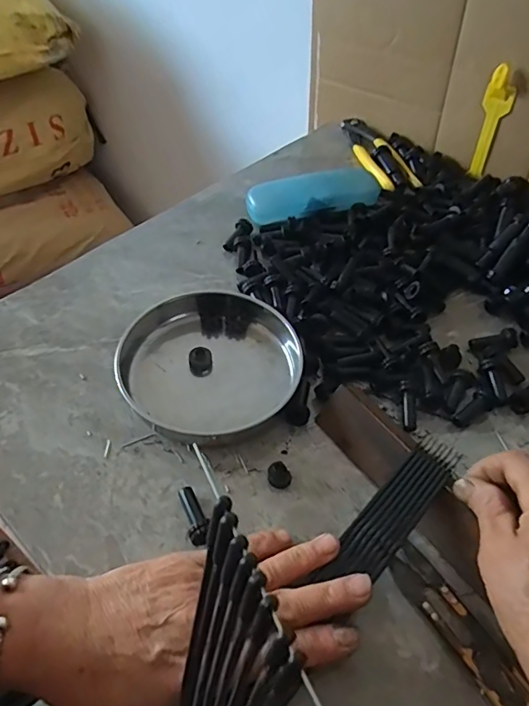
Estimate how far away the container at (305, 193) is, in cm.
53.6
